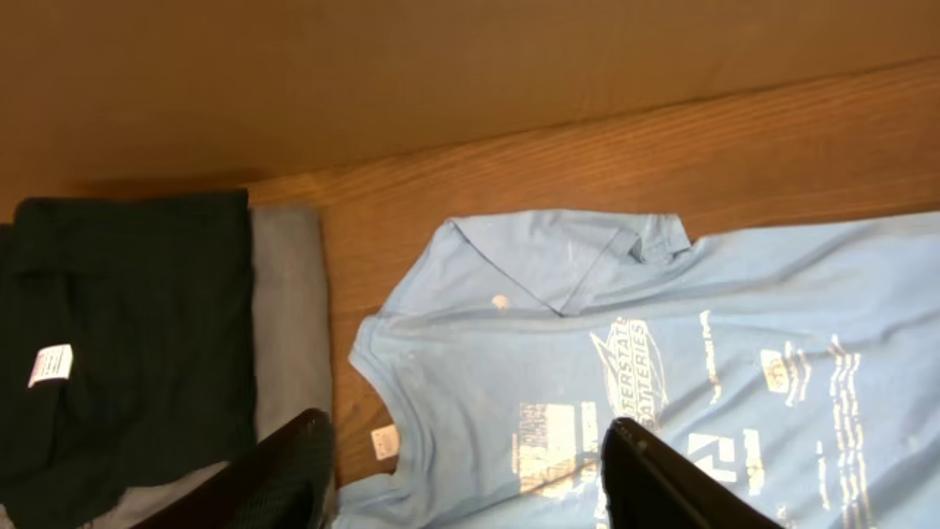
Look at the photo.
I need to move sideways to line up with the gray garment seen at <288, 306>, and the move is 16 centimetres to the left.
Measured from the fingertips, the black garment seen at <125, 272> is 40 centimetres away.
Distance from the fingertips to the light sky-blue T-shirt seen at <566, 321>: 39 centimetres.
The fingertips would draw even with the gray garment seen at <288, 306> after a forward move of 29 centimetres.
